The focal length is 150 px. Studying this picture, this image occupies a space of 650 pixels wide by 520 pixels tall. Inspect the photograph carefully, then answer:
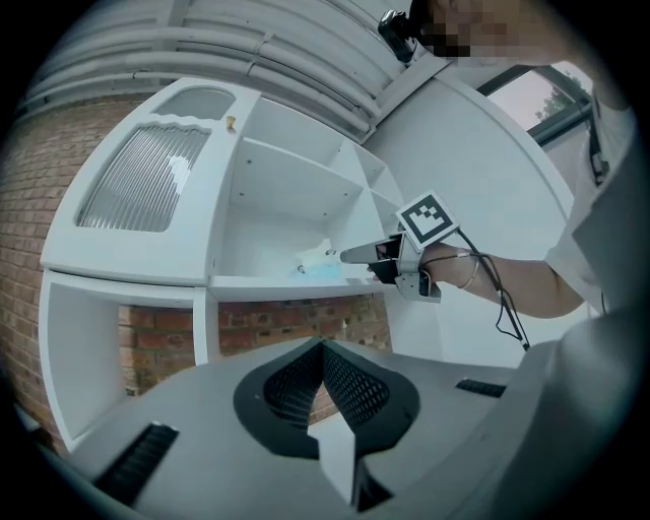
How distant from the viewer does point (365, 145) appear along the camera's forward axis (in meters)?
1.222

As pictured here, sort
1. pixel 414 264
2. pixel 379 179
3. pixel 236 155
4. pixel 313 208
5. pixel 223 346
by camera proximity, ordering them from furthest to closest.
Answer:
pixel 379 179, pixel 313 208, pixel 223 346, pixel 236 155, pixel 414 264

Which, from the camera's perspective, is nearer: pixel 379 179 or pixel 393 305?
pixel 393 305

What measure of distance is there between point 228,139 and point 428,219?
0.370 metres

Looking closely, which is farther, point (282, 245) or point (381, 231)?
point (282, 245)

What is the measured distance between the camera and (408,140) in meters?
0.877

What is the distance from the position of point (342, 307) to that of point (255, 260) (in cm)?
41.3

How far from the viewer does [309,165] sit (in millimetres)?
360

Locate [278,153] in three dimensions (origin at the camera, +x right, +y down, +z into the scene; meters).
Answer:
(-0.111, -0.255, 0.314)

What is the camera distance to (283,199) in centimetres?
47.4

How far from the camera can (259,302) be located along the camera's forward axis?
46.5cm

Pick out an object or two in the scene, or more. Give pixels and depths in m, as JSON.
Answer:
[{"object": "pack", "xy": [320, 267], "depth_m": 0.325}]

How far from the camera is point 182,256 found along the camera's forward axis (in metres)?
0.142

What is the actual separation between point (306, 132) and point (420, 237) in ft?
2.038

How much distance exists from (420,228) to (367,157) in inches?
25.92

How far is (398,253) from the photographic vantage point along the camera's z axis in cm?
22.5

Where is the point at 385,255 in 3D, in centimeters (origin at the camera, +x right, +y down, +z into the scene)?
(9.6, -0.8, 23.5)

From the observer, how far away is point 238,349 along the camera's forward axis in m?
0.383
